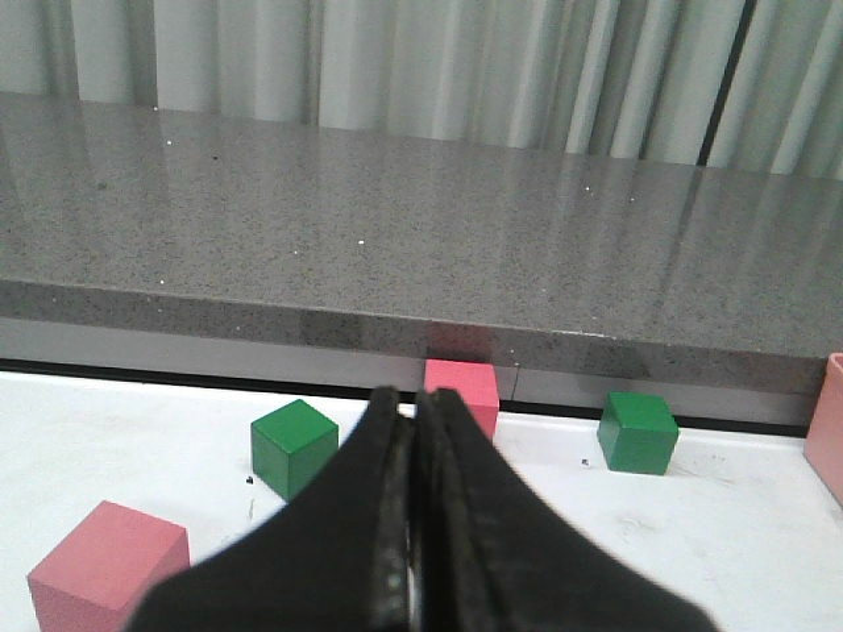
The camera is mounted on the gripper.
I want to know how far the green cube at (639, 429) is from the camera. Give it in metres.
Approximately 0.531 m
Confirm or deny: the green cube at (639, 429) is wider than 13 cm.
No
